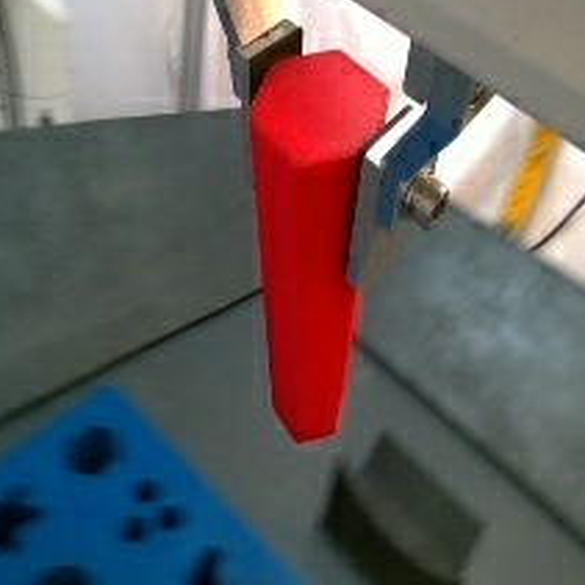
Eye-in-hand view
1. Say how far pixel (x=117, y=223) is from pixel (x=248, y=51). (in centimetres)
41.5 centimetres
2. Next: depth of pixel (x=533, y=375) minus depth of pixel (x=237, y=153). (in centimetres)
-10.6 centimetres
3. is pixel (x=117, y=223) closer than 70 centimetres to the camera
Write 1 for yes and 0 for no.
1
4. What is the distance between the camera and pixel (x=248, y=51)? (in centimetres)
13.4 centimetres
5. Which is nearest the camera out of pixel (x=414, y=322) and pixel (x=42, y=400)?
pixel (x=42, y=400)
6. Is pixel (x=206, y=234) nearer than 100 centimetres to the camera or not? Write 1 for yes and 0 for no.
1
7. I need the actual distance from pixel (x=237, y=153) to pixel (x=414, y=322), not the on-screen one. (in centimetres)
31.3 centimetres
